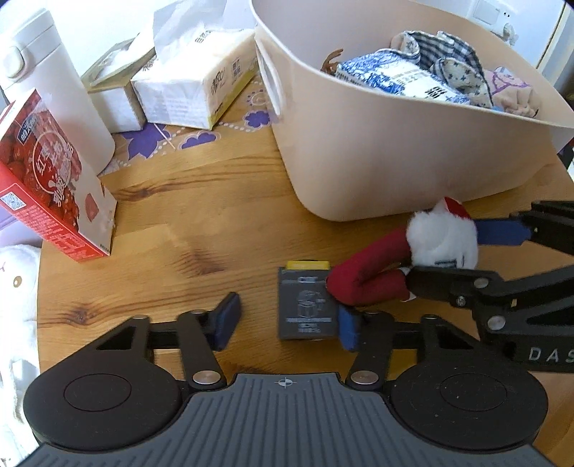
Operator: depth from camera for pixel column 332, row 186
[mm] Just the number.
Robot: 138
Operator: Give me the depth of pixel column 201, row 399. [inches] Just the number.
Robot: 2.1
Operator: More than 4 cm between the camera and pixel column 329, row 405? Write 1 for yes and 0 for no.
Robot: 1
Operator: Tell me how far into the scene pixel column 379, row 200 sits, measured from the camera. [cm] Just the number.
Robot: 15.2
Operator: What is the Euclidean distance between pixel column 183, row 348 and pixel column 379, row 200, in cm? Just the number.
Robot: 13.0
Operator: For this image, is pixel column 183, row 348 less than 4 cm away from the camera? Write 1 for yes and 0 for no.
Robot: 0
